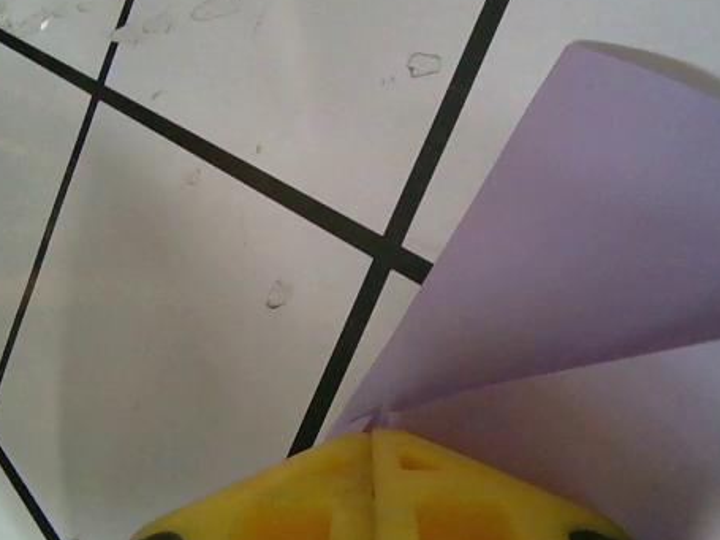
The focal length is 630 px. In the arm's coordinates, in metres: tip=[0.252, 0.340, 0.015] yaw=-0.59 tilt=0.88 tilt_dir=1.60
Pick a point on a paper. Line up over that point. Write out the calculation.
Paper: at (654, 220)
Spot straight below the gripper: (389, 462)
Error right in the picture ~ 0.042 m
Error up in the picture ~ 0.032 m
Picture right, in the arm's axes = (cos(yaw), sin(yaw)) = (cos(-0.59), sin(-0.59)) = (0.831, -0.556)
Picture up, in the arm's axes = (-sin(yaw), cos(yaw)) = (0.556, 0.831)
Move = error right * picture right + error up * picture up = 0.042 * (0.831, -0.556) + 0.032 * (0.556, 0.831) = (0.053, 0.003) m
Target = tip + move = (0.252, 0.340) + (0.053, 0.003) = (0.305, 0.343) m
Distance to move = sqrt(0.053**2 + 0.003**2) = 0.053 m
Already lined up (within 0.02 m)? 0.053 >= 0.02, so no
